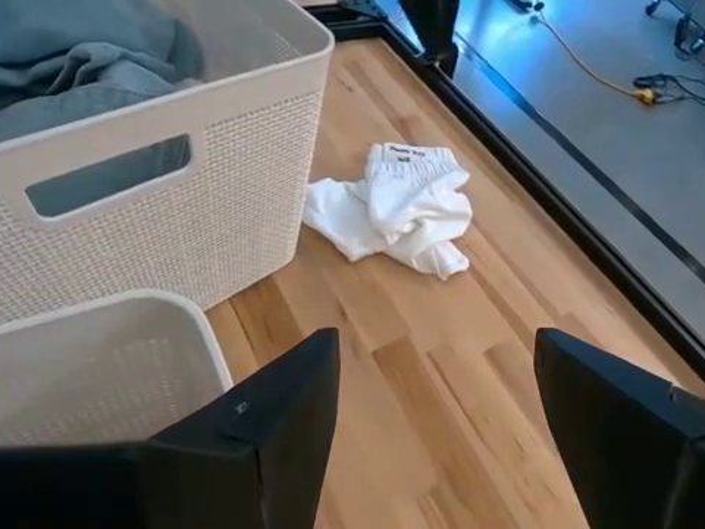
Which is nearest the camera out of the spot at (312, 140) and the spot at (193, 134)?

spot at (193, 134)

Which is nearest the camera out of the spot at (655, 149) and the spot at (262, 221)?

spot at (262, 221)

Which is nearest the camera out of the spot at (485, 135) and the spot at (262, 394)?

spot at (262, 394)

From the spot at (655, 149), how far is the spot at (485, 135)? Give it in millimeters. Number only.

2053

